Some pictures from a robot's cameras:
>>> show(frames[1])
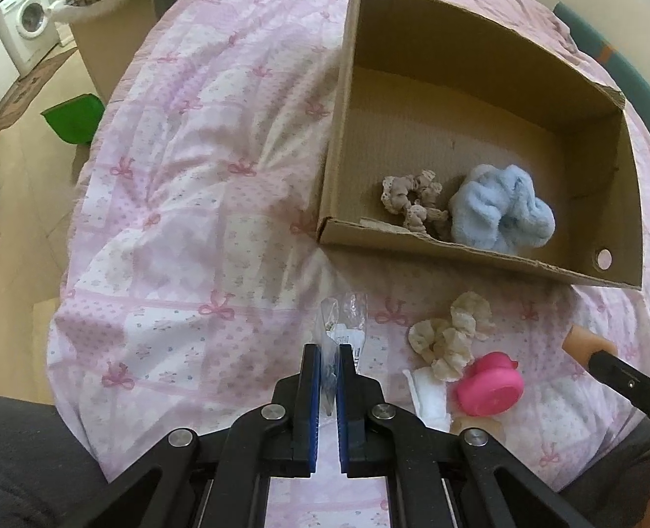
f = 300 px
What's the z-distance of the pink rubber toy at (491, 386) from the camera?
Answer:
Somewhere near 16.1 cm.
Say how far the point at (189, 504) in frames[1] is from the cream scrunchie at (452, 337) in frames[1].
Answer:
Just about 16.9 cm.
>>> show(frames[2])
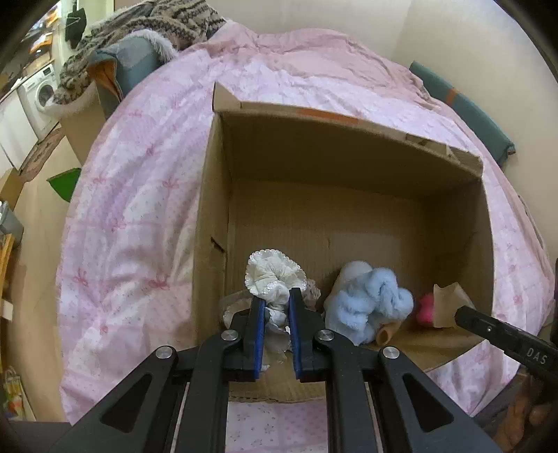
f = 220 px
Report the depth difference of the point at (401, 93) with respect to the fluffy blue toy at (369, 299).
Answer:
Close to 60.7 cm.
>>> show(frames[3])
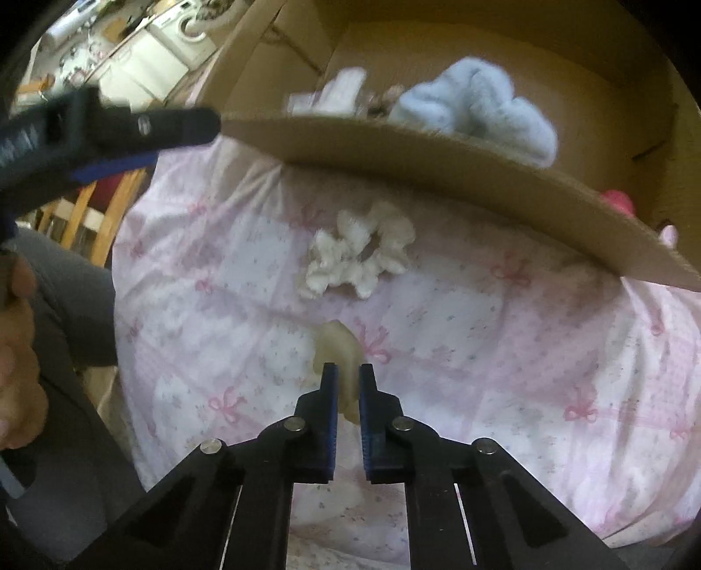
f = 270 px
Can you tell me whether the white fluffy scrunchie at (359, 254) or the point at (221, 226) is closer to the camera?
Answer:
I'd say the white fluffy scrunchie at (359, 254).
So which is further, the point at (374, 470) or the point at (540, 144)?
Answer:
the point at (540, 144)
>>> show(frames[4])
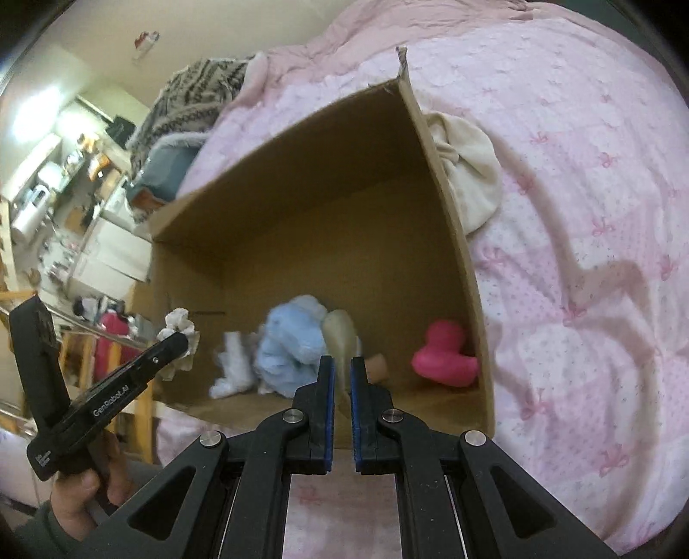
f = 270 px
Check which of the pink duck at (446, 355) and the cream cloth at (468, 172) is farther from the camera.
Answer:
I think the cream cloth.
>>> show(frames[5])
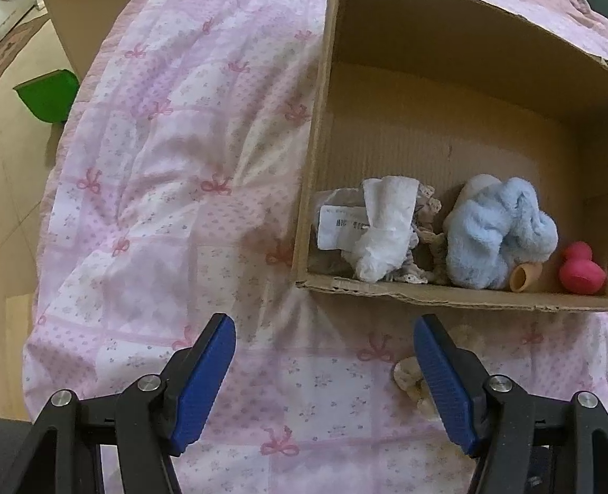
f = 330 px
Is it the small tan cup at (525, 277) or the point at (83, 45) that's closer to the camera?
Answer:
The small tan cup at (525, 277), it seems.
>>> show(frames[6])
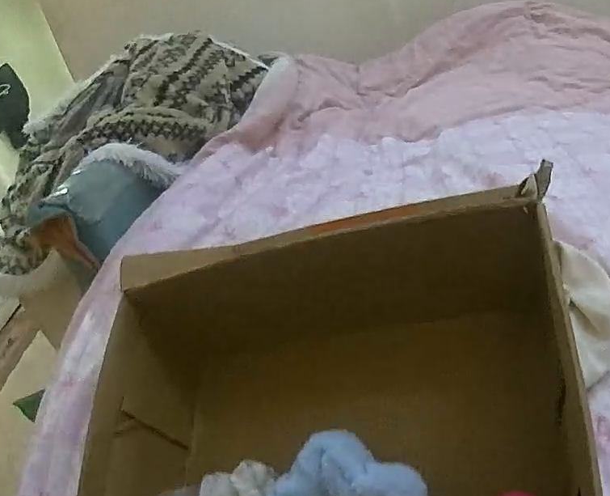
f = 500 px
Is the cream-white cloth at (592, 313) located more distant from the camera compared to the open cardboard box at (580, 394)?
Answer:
Yes.
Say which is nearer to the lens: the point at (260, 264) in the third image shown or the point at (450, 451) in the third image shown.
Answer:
The point at (450, 451) in the third image shown is closer.
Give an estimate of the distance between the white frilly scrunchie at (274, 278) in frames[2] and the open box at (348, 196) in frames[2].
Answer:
Approximately 16.4 cm.
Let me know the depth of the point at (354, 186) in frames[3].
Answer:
I'd estimate 16.5 cm.
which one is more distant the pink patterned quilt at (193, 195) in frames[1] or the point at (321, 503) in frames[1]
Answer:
The farther one is the pink patterned quilt at (193, 195) in frames[1].
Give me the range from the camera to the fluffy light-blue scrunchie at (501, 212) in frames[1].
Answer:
Roughly 19.5 cm.
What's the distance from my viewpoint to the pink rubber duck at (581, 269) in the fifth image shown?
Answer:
I'd say 20.0 cm.
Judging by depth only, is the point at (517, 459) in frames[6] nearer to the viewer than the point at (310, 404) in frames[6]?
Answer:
Yes.
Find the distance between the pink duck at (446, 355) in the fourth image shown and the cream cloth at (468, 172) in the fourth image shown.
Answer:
Close to 17.2 cm.
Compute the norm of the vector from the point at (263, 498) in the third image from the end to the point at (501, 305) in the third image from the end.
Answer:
I'd say 20.0 cm.
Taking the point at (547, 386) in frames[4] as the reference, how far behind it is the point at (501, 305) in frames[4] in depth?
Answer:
by 5.0 cm
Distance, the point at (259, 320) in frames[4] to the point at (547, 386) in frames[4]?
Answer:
My estimate is 27.5 cm.
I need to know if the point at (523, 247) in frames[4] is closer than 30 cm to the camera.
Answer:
Yes.
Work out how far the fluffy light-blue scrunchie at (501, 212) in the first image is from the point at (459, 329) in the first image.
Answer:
It's about 9.3 cm.
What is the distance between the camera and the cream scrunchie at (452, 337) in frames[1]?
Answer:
Close to 17.4 cm.
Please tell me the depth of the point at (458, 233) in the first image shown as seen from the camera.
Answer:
Depth: 20.1 cm.
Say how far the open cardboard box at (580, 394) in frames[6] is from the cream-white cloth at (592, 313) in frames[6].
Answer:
~17.9 cm
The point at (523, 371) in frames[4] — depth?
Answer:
14.7 cm from the camera.
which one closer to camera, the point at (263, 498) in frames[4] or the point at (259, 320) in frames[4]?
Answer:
The point at (263, 498) in frames[4].
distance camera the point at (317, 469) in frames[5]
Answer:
Maybe 16.8 cm.
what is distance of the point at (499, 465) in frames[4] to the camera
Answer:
Depth: 5.3 cm.
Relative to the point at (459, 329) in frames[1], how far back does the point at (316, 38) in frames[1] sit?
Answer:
Around 13.9 cm deeper.
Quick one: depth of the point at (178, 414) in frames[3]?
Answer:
Close to 14.3 cm.
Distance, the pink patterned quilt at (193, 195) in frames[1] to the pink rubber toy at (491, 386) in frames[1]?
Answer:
About 25.3 cm, straight-line.
